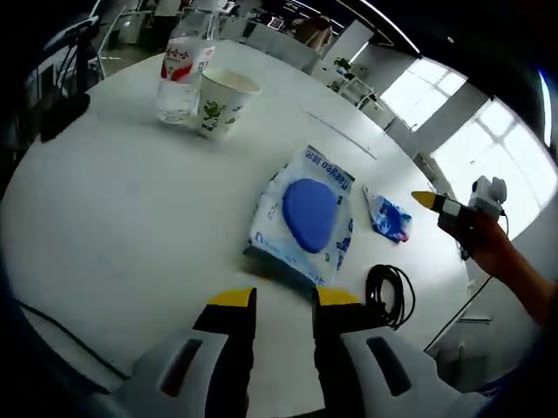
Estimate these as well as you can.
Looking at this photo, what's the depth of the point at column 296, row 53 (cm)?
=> I'd say 78.1 cm.
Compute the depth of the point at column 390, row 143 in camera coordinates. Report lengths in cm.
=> It's about 89.4 cm away.
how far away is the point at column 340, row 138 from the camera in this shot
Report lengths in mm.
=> Roughly 443 mm.
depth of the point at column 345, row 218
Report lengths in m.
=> Depth: 0.253 m.
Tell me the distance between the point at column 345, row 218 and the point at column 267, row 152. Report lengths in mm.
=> My estimate is 145 mm.
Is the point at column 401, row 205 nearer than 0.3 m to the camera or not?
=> nope
